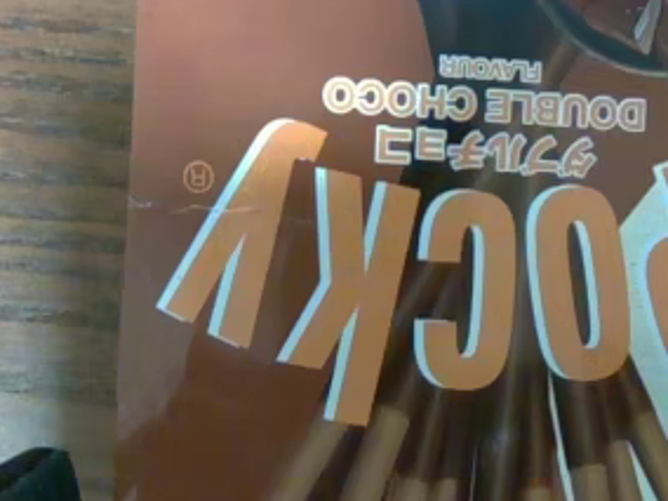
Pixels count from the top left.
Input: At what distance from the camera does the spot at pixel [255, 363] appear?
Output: Approximately 8.5 cm.
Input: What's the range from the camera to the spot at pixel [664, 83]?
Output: Approximately 8.1 cm.
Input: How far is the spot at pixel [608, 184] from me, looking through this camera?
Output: Approximately 8.2 cm.
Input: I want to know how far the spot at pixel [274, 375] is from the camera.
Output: Approximately 8.5 cm.
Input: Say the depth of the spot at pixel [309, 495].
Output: Approximately 8.5 cm.
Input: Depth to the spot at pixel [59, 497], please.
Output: Approximately 9.8 cm.
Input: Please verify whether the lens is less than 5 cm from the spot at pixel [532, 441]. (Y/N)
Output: N.
